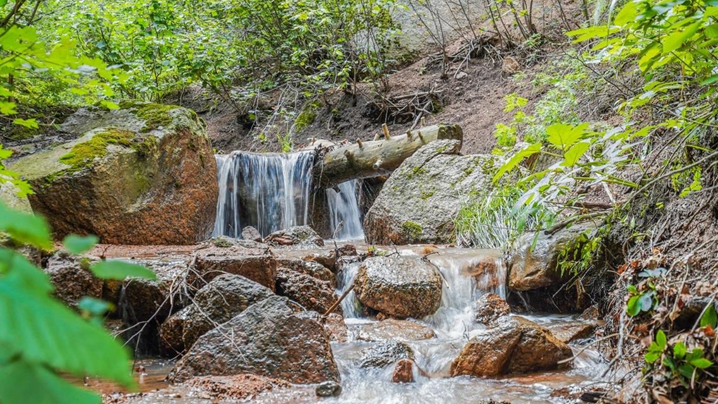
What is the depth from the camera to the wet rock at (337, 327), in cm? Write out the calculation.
Edge pixels: (331, 312), (343, 342)
Actual size across the view: about 29.9 cm
Apparent size = sqrt((343 - 331)^2 + (342 - 312)^2) = 32 px
Focal length: about 580 px
Depth = focal length * actual size / apparent size = 580 * 29.9 / 32 = 541.9 cm
